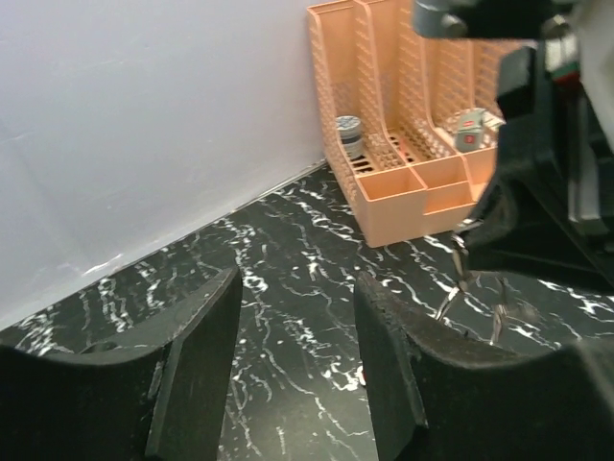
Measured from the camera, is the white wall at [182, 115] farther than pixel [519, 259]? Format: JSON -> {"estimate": true}
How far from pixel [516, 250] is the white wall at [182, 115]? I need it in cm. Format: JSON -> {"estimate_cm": 55}
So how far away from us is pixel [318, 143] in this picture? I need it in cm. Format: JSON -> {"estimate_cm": 78}
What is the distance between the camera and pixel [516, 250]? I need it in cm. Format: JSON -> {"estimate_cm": 17}
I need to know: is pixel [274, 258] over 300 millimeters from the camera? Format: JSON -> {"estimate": true}
